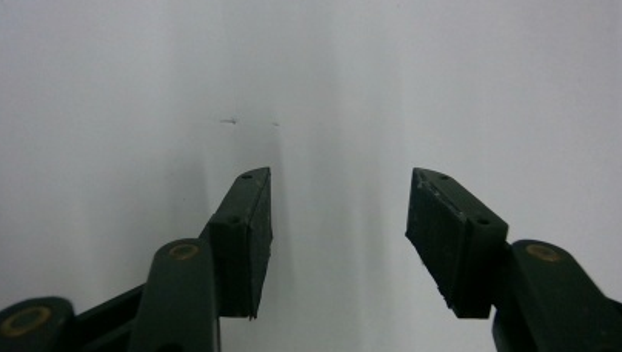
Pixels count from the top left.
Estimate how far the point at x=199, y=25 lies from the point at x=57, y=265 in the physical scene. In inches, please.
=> Approximately 3.9 inches.
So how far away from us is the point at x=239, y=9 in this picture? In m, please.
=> Estimated at 0.133 metres.
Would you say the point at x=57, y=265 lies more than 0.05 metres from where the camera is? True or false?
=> true
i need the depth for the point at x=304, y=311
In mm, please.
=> It's about 152 millimetres away.
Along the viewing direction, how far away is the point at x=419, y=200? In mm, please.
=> 93 millimetres.
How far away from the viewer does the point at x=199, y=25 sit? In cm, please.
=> Looks like 12.7 centimetres.
